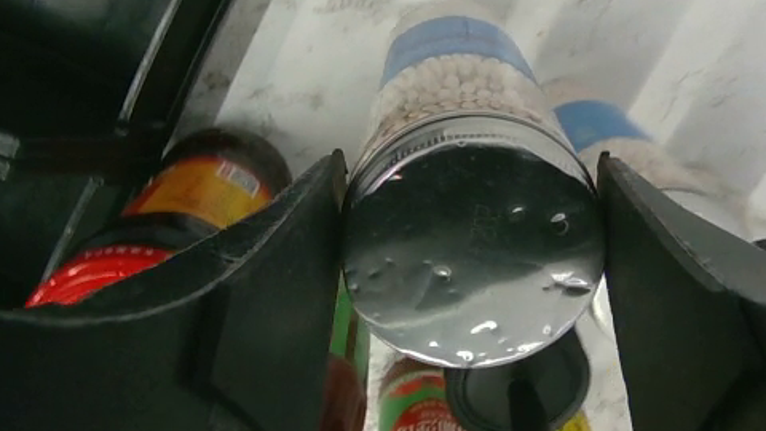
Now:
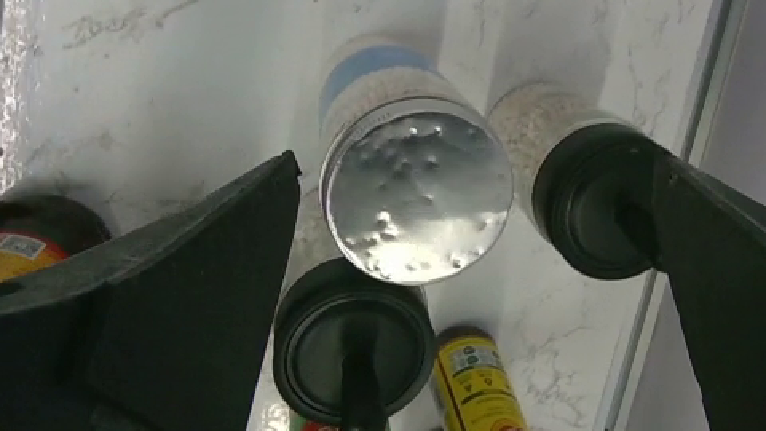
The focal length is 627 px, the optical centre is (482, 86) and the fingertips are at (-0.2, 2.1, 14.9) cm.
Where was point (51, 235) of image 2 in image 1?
[262, 175]
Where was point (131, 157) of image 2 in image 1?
[332, 122]
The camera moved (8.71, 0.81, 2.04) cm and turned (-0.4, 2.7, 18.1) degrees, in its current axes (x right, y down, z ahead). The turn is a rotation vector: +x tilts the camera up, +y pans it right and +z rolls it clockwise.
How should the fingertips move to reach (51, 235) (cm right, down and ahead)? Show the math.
Same point in image 1: (262, 175)
Lens distortion: small
Corrected for the turn = (262, 175) rotated by (0.4, -2.7, -18.1) degrees = (268, 242)
Disparity in x = 268 - 51 = 217 px
Pixels from centre = 268 - 482 = -214 px
Depth = (focal length * move right - pixels from centre * move ahead) / disparity = (627 * 8.71 - (-214) * 2.04) / 217 = (5461.17 - (-436.56)) / 217 = 5897.73 / 217 = 27.2 cm
Right of the camera ≈ -18.9 cm
Down from the camera ≈ 6.6 cm
Offset = (right, down, depth) - fingertips = (-18.9, 6.6, 27.2) - (-0.2, 2.1, 14.9) = (-18.7, 4.5, 12.3) cm
Between the fingers? no
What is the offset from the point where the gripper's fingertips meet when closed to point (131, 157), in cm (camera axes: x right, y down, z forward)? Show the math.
Same point in image 1: (332, 122)
Lens distortion: small
Corrected for the turn = (332, 122) rotated by (0.4, -2.7, -18.1) degrees = (319, 168)
Disparity in x = 319 - 131 = 188 px
Pixels from centre = 319 - 482 = -163 px
Depth = (focal length * move right - pixels from centre * move ahead) / disparity = (627 * 8.71 - (-163) * 2.04) / 188 = (5461.17 - (-332.52)) / 188 = 5793.69 / 188 = 30.8 cm
Right of the camera ≈ -17.4 cm
Down from the camera ≈ 3.5 cm
Offset = (right, down, depth) - fingertips = (-17.4, 3.5, 30.8) - (-0.2, 2.1, 14.9) = (-17.2, 1.4, 15.9) cm
Between the fingers? no
